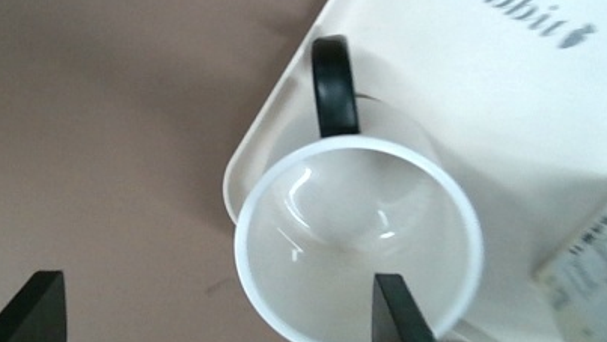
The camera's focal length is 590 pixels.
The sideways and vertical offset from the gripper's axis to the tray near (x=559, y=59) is 157 mm to the right and 66 mm up.
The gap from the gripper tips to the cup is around 158 mm.
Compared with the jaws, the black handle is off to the right.
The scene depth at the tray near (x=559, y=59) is 279 mm.
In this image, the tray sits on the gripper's right.
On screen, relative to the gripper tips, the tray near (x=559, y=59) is higher.
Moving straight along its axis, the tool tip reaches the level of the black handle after 66 mm.
